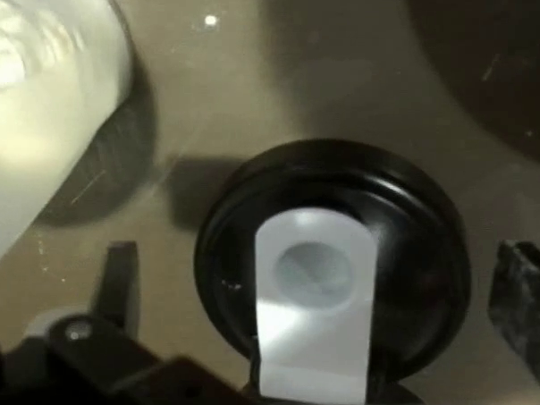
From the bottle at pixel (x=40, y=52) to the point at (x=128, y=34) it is 5.6 centimeters.
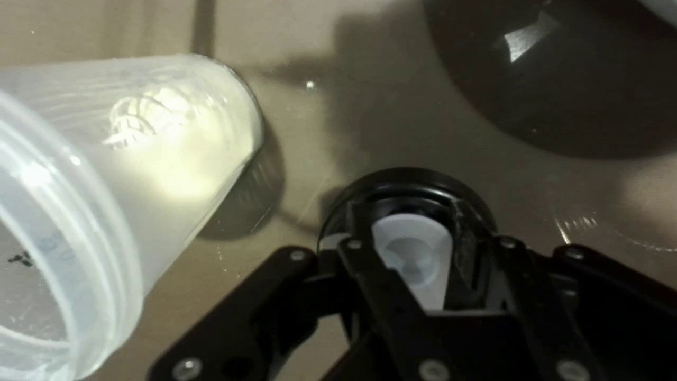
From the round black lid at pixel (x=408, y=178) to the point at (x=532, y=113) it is 6.8 centimeters.
